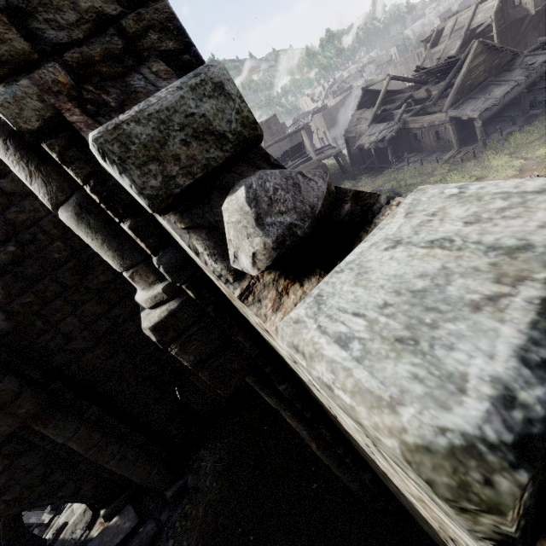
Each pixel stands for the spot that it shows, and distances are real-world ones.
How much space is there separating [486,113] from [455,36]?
66.6 ft

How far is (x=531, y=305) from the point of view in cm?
53

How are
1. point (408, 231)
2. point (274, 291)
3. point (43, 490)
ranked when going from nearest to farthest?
point (408, 231)
point (274, 291)
point (43, 490)

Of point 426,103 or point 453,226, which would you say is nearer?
point 453,226

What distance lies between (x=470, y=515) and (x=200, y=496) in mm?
8949

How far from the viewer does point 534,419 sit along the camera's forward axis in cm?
44

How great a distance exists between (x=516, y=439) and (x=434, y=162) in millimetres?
27400

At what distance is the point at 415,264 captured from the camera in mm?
783

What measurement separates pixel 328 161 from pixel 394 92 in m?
12.3

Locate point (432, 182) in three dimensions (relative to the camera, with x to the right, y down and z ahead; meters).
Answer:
(11.16, -6.32, 19.16)

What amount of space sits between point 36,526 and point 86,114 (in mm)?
14377

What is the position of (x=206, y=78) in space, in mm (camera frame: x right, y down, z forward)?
(-352, -1039, 1455)

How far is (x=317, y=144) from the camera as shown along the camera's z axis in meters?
67.9

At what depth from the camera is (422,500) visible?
1520 mm

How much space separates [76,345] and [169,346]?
5542mm

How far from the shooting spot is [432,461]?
46cm

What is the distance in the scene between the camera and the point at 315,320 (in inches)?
33.4

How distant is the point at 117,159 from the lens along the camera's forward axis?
136 centimetres

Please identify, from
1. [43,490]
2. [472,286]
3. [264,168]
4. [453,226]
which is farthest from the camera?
[43,490]

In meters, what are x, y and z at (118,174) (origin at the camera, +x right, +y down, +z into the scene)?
(-0.81, -0.51, 1.42)

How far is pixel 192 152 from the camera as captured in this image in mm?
1501

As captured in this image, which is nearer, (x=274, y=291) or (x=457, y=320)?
(x=457, y=320)

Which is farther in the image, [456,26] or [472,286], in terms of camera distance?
[456,26]
